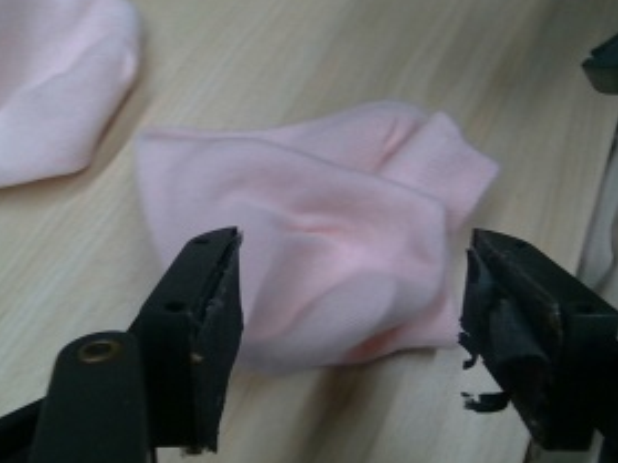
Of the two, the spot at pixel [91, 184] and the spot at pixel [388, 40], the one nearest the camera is the spot at pixel [91, 184].
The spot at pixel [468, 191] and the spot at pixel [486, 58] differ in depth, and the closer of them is the spot at pixel [468, 191].
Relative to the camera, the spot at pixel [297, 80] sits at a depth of 17.3 cm.
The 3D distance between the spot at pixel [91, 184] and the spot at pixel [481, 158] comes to 11.9 cm.
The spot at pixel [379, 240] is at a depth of 13.0 cm.
